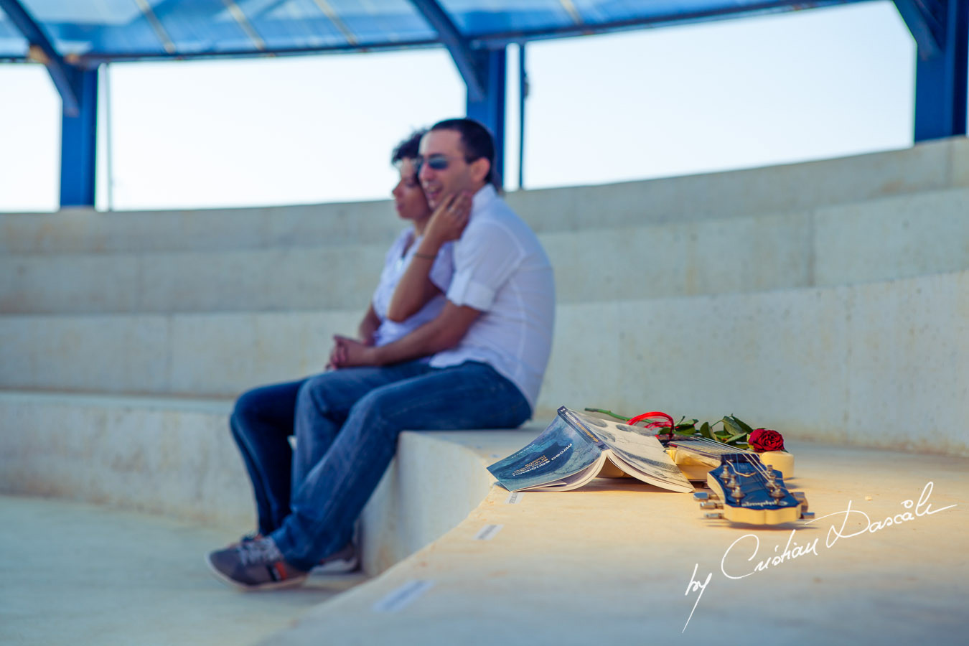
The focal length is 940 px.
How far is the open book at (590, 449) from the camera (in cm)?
173.1
